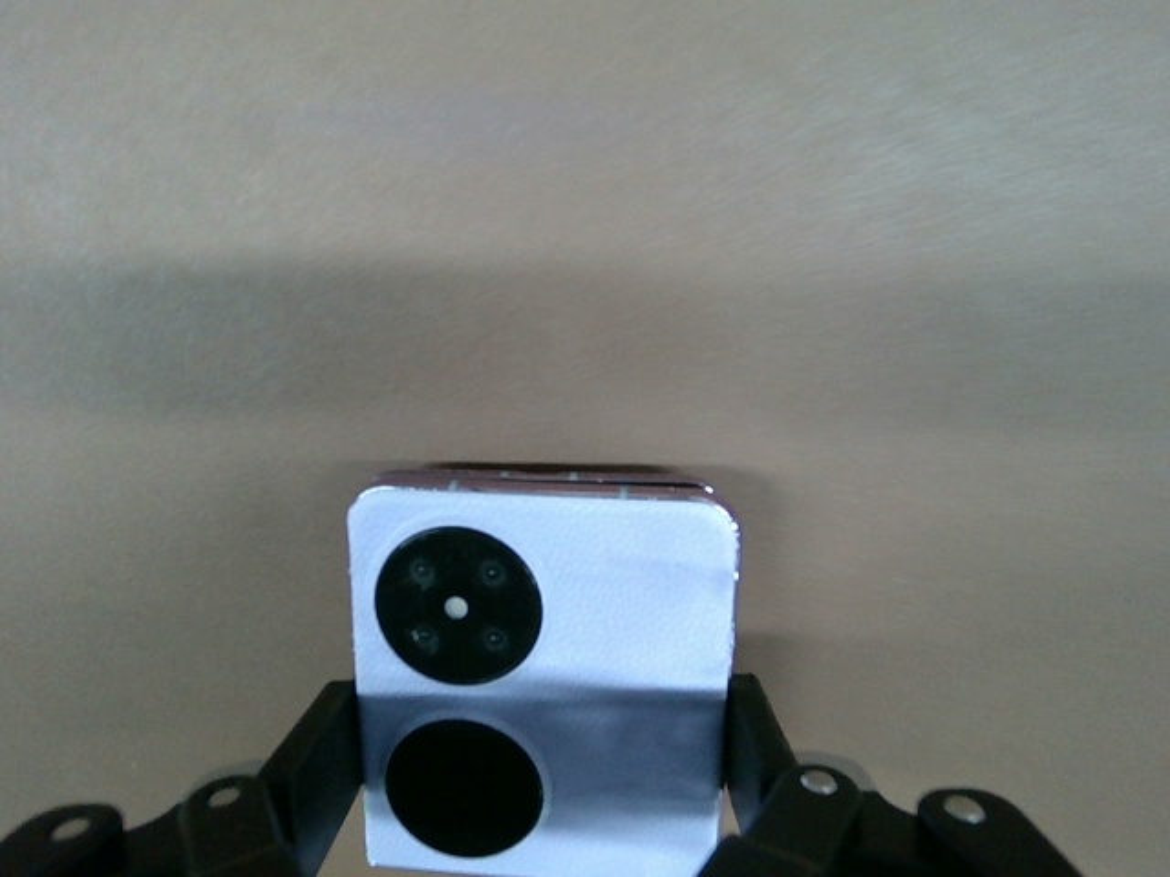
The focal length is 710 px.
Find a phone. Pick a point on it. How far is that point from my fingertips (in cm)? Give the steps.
Where the fingertips would meet: at (542, 698), depth ≈ 16.4 cm
Phone: at (545, 607), depth ≈ 12.9 cm
Ahead = object depth - fingertip depth = 12.9 - 16.4 = -3.5 cm
Right of the fingertips ≈ 0.3 cm
Down from the fingertips ≈ -3.0 cm
Straight-line distance = √(ahead² + right² + down²) = √((-3.5)² + 0.3² + (-3.0)²) = 4.6 cm
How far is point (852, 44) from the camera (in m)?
0.124
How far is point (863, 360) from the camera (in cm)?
13.7
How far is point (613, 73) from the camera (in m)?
0.126
